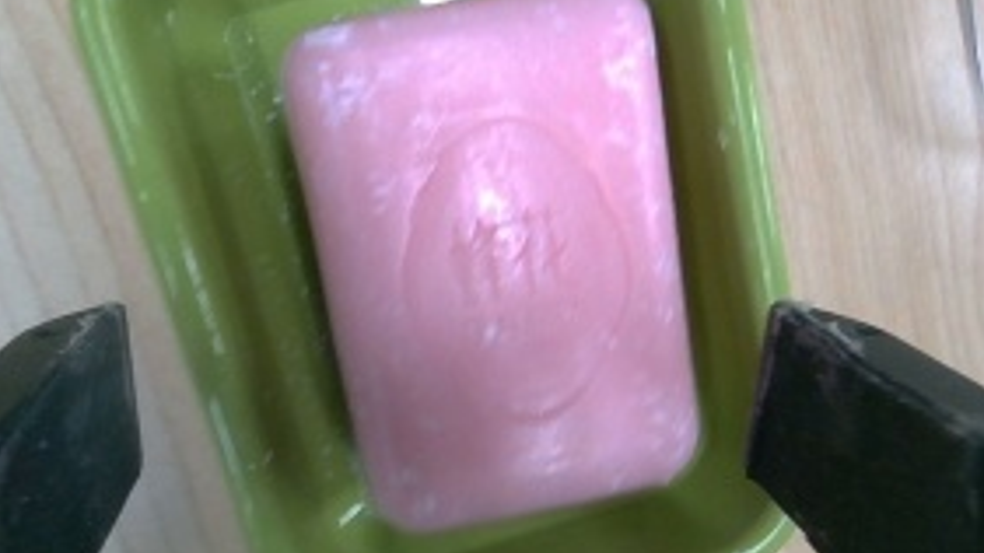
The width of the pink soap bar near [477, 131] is 1.9 inches.
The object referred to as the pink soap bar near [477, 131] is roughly 2.8 inches long.
